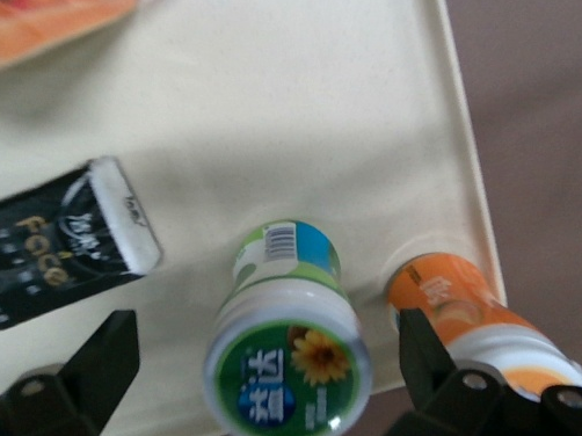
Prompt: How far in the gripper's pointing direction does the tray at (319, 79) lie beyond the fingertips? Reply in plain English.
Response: Estimated 5.7 cm.

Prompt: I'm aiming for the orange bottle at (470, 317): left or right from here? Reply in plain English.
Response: Easy: right.

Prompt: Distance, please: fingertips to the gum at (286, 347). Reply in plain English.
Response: roughly 1.7 cm

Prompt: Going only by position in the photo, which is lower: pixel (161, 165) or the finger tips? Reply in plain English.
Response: The finger tips are lower in the photo.

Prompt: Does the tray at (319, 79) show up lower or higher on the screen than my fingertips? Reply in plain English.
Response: In the shot, the tray at (319, 79) appears higher than the fingertips.

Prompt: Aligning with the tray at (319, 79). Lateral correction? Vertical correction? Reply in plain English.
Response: Translate 1.8 cm to the right and 8.3 cm up.

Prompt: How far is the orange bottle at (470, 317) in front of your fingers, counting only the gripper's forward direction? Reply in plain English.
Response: Approximately 1.7 cm.

